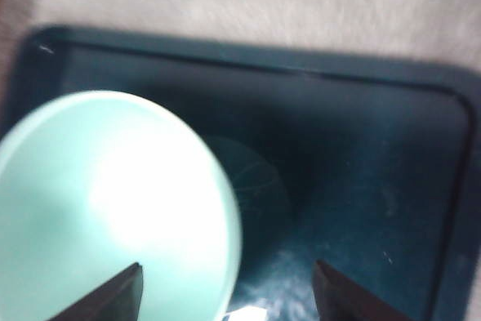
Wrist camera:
As seen in the frame, on which horizontal side of the dark tray located at [349, 157] are the fingertips?
(a) right
(b) left
(b) left
Imagine sliding the teal bowl located at [100, 184] to where the dark tray located at [349, 157] is: how far left/right, up/down and forward/back does it go, by the camera's axes?
(a) left 0.121 meters, up 0.012 meters, back 0.020 meters
(b) right 0.121 meters, up 0.012 meters, back 0.020 meters
(b) right 0.121 meters, up 0.012 meters, back 0.020 meters
